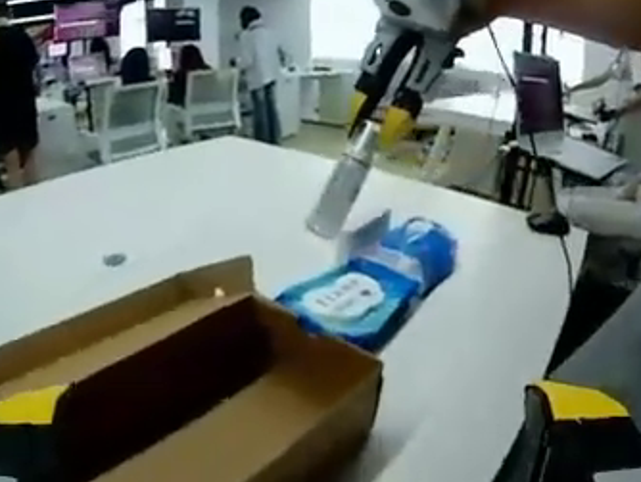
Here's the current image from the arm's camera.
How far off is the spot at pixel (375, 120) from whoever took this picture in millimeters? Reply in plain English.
Looks like 381 mm.

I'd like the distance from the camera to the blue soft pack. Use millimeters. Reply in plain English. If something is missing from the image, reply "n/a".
That's 494 mm.

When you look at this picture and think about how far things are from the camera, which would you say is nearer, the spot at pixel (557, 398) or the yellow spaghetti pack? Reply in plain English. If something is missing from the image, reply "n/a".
n/a

